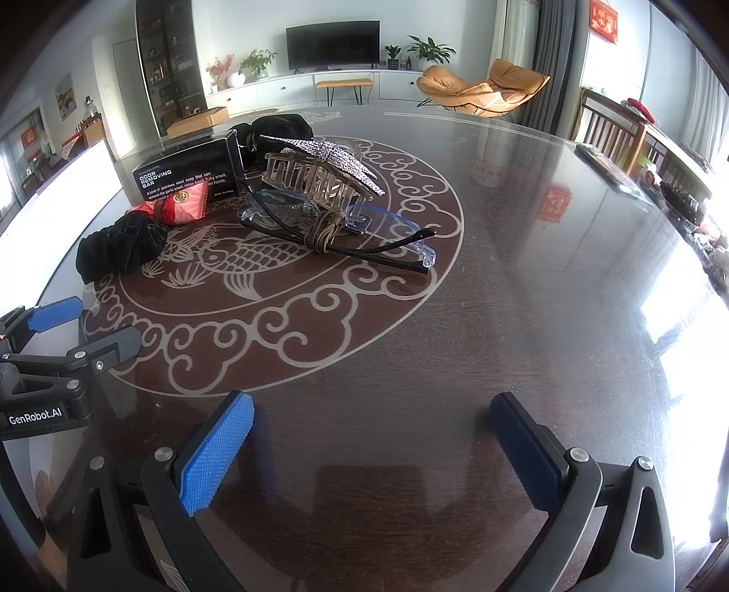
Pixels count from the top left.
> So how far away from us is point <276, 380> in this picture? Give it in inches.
4.4 in.
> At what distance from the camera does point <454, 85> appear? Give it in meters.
1.476 m.
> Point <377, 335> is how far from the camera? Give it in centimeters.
12.6 cm.
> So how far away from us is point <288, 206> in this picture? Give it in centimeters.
16.4 cm.
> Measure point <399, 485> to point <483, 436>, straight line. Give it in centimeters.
3.8 cm.
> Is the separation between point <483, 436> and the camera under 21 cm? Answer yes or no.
Yes.
